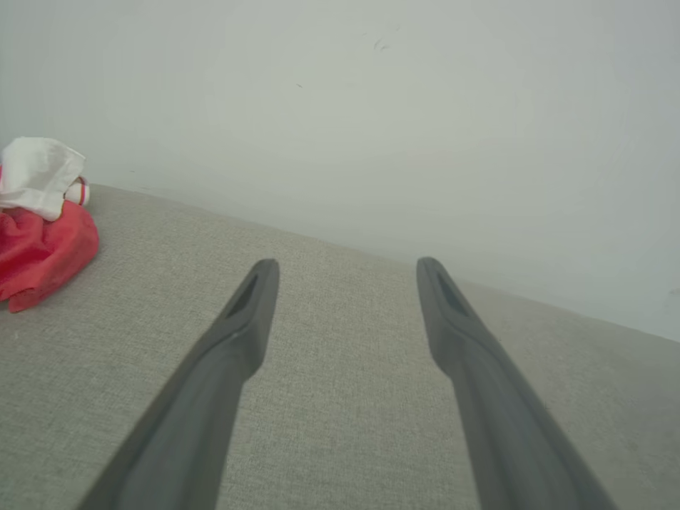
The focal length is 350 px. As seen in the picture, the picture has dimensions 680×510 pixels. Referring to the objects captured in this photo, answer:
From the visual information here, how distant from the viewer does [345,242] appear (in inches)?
27.21

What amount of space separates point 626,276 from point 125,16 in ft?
3.37

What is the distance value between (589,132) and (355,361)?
0.56 metres

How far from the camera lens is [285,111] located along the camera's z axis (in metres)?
0.58

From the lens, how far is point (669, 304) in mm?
694

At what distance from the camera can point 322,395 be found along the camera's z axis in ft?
0.86

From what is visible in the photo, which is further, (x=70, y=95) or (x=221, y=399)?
(x=70, y=95)

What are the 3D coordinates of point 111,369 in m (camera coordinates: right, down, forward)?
(-0.153, 0.077, 0.240)

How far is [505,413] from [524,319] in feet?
1.41

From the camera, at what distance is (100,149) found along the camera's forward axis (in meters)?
0.65

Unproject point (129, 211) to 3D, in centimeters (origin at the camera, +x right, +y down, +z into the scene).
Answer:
(-24.9, -5.2, 42.1)

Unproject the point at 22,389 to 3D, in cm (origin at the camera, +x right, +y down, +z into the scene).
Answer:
(-19.4, 8.2, 21.6)

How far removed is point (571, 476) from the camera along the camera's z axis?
4.9 cm

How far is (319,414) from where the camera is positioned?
249 mm

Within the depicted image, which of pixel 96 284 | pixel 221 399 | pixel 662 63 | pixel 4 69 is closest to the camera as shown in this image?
pixel 221 399

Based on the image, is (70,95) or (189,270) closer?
(189,270)

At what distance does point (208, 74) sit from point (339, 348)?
0.50 metres

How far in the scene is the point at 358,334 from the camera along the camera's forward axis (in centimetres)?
32.5

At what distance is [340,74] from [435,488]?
1.803ft

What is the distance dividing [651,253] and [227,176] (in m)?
0.84

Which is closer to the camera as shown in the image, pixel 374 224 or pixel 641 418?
pixel 641 418

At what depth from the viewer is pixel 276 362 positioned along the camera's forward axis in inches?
10.92

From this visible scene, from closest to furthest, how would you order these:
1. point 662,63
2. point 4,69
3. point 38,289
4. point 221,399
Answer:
point 221,399, point 38,289, point 662,63, point 4,69
